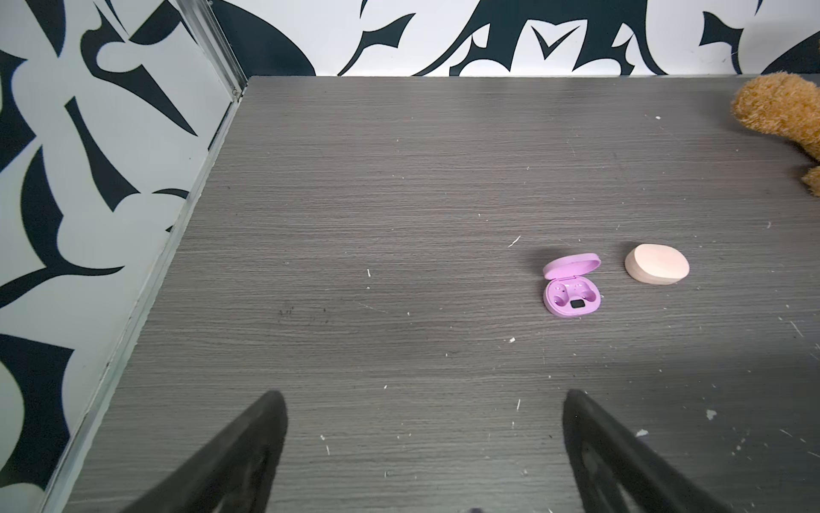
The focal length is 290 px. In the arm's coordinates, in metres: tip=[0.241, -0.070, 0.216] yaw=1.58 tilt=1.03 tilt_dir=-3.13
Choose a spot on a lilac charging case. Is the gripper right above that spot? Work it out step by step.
Lilac charging case: pixel (570, 293)
Spot straight below the gripper: (416, 429)
Offset right in the picture ≈ 0.170 m
Offset up in the picture ≈ 0.120 m
Picture right, in the arm's axes = (cos(yaw), sin(yaw)) = (cos(1.58), sin(1.58)) = (-0.009, 1.000)
Picture up, in the arm's axes = (-sin(yaw), cos(yaw)) = (-1.000, -0.009)
Move = offset right × picture right + offset up × picture up = 0.170 × (-0.009, 1.000) + 0.120 × (-1.000, -0.009) = (-0.122, 0.169) m
Target = tip + move = (0.241, -0.070) + (-0.122, 0.169) = (0.119, 0.099) m
Length of the move = √((-0.122)² + 0.169²) = 0.208 m
Lined up (within 0.02 m)? 0.208 ≥ 0.02, so no
